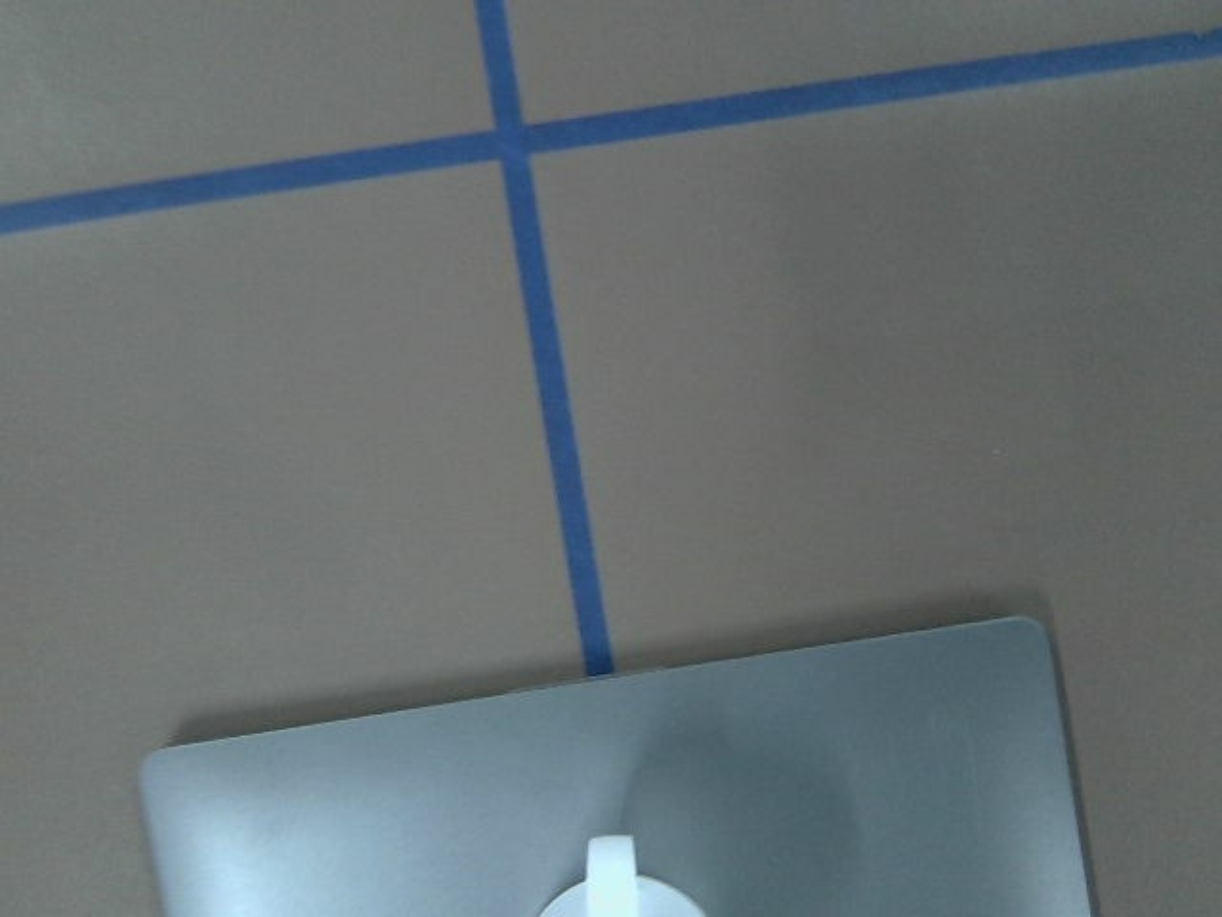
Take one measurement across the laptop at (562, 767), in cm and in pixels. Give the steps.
Real size ≈ 33.5 cm
Edge pixels: (146, 767), (1070, 767)
Size in pixels = 1070 - 146 = 924 px
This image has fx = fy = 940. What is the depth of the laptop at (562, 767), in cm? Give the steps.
Distance from the camera = focal length × real size / size in pixels = 940 × 33.5 / 924 = 34.1 cm
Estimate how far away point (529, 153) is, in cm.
33.6
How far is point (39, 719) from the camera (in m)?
0.342
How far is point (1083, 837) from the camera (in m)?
0.330
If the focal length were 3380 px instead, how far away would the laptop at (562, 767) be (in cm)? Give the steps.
Distance from the camera = focal length × real size / size in pixels = 3380 × 33.5 / 924 = 122.5 cm
